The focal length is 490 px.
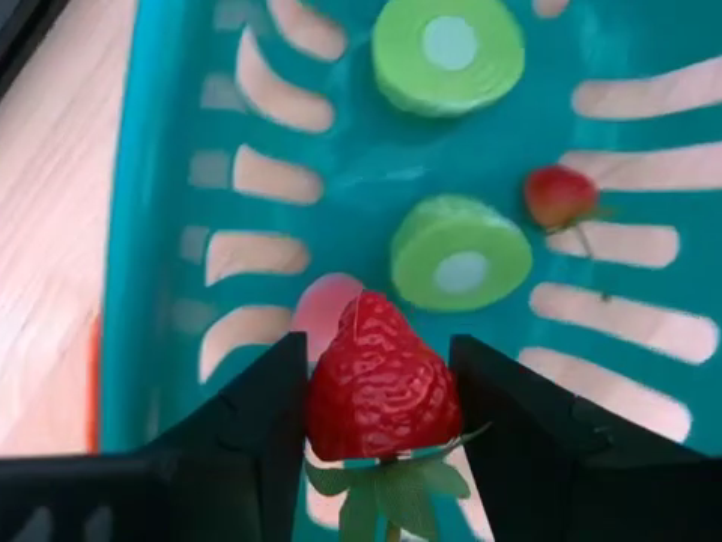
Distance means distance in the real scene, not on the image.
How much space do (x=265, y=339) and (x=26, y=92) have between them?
11.6 centimetres

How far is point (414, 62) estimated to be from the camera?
0.15 metres

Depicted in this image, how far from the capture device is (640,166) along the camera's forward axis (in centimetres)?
17.6

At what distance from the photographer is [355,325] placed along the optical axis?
3.83 inches

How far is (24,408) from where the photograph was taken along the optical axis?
17.2 cm

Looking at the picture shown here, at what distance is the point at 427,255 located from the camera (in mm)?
156

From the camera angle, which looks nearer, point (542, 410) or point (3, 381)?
point (542, 410)

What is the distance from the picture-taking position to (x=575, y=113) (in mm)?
187

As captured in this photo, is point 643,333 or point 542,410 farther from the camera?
point 643,333

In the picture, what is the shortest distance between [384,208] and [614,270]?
8.6cm

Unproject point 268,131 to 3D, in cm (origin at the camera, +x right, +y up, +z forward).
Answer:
(-3.0, 4.5, 15.6)

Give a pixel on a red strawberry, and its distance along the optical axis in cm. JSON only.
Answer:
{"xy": [375, 395], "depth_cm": 8.7}

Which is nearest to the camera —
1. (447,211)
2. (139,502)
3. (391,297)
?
(139,502)

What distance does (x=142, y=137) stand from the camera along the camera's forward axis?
0.07 metres

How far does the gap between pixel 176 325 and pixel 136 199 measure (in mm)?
41

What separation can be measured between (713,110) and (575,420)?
0.14 meters

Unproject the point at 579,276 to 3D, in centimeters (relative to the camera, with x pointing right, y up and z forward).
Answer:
(8.3, -0.2, 18.9)

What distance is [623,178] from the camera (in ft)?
0.59
